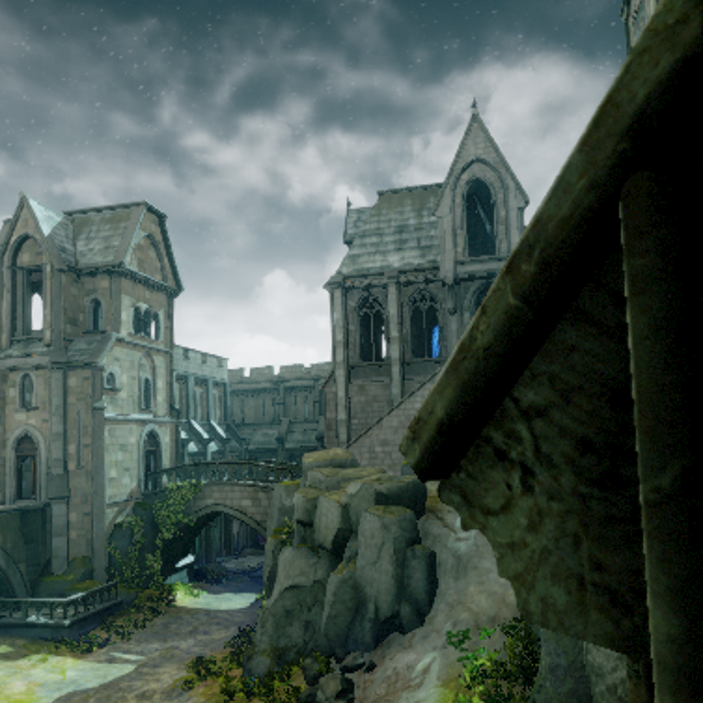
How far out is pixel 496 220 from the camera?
34.1m

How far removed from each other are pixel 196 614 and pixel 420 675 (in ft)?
59.7

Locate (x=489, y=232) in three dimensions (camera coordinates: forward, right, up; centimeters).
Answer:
(4165, 963, 812)

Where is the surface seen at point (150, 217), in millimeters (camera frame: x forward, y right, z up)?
(38618, -12479, 8209)

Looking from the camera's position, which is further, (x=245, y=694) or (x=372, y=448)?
(x=372, y=448)

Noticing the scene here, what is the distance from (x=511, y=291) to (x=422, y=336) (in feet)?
137

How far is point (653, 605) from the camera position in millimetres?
658

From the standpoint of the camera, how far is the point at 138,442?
116 feet

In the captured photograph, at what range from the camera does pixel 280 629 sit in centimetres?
2147

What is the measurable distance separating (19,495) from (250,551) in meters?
20.8

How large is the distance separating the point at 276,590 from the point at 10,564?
14858mm

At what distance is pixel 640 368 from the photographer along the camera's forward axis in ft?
2.28

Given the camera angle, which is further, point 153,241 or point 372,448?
point 153,241

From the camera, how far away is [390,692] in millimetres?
15609

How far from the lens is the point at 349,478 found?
23625mm

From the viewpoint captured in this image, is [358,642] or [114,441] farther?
[114,441]

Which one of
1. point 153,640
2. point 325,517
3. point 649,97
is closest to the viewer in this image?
point 649,97

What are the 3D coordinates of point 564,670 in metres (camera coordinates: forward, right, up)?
(12.64, 4.76, -7.15)

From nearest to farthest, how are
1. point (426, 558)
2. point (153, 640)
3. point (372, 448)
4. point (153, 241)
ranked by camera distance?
point (426, 558) < point (153, 640) < point (372, 448) < point (153, 241)

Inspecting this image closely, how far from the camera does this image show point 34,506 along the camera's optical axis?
29.9 meters

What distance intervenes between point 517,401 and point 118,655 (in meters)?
29.3

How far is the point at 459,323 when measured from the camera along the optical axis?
114ft

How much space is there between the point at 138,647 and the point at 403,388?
18.8 m
